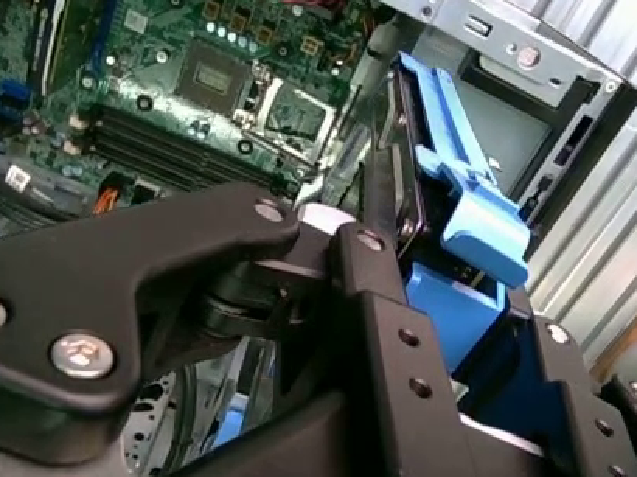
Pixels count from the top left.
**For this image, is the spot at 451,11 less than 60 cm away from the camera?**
Yes.

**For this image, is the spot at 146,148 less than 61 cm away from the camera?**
Yes.

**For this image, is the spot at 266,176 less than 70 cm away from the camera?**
Yes.

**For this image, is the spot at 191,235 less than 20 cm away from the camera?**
Yes.

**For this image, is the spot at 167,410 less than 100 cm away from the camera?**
Yes.

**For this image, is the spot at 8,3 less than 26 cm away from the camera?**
No.

